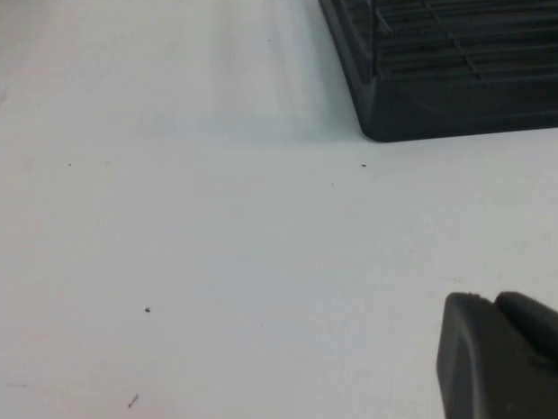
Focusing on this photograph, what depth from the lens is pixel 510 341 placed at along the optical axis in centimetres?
9.0

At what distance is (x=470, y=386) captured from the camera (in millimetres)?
76

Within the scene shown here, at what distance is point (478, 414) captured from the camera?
6.7cm

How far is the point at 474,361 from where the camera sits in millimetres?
83

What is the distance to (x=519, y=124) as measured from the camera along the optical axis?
0.39m

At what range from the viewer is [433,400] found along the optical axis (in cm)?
23.2

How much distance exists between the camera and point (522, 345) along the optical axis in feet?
0.29

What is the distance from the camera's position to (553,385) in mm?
77

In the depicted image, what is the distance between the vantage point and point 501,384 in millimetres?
76

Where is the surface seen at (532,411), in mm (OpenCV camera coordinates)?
(31, 25, 68)
